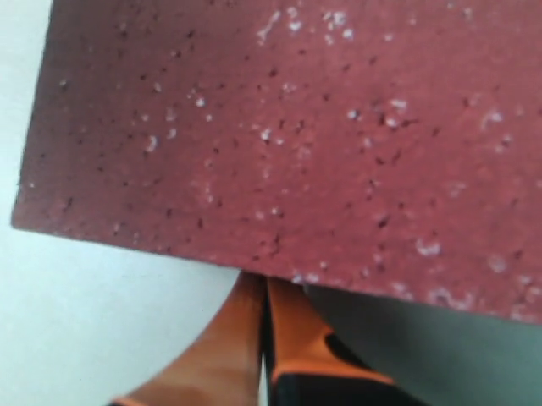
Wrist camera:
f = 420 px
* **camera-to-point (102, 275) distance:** 167 mm
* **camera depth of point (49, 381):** 171 mm
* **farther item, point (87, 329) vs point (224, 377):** point (87, 329)
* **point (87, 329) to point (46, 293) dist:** 28 mm
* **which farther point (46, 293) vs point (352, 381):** point (46, 293)
